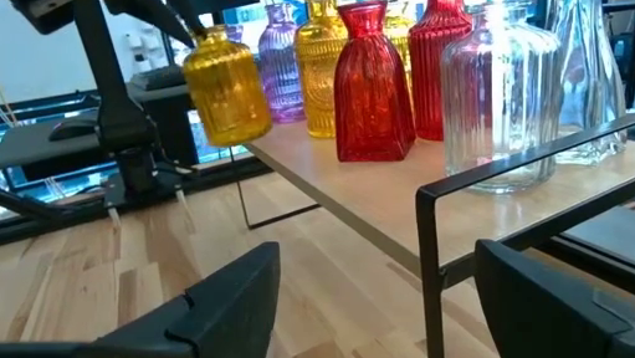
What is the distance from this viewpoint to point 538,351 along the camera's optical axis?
0.245 ft

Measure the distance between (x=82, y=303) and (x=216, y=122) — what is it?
0.27 metres

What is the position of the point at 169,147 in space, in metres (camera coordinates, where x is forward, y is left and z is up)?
(1.093, 0.390, 0.083)

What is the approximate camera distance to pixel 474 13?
0.691 ft

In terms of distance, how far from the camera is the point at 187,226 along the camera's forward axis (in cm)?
60.2

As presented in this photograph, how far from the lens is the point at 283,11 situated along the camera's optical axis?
454mm

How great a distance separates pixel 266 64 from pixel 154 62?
2.89m

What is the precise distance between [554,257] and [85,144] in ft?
3.31

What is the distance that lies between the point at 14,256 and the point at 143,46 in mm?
2724

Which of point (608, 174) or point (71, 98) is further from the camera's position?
point (71, 98)

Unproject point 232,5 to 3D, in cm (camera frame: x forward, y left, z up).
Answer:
(118.2, 24.1, 49.8)

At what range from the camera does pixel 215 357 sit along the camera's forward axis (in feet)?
0.22

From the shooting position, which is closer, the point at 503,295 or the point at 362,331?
the point at 503,295

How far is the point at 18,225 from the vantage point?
2.192 feet

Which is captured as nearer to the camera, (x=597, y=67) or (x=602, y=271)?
(x=597, y=67)

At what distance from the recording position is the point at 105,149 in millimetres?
651

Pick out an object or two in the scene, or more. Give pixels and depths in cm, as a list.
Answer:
- pale wooden shelf [346,200]: 24.3 cm

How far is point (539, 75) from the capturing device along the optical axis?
199 millimetres
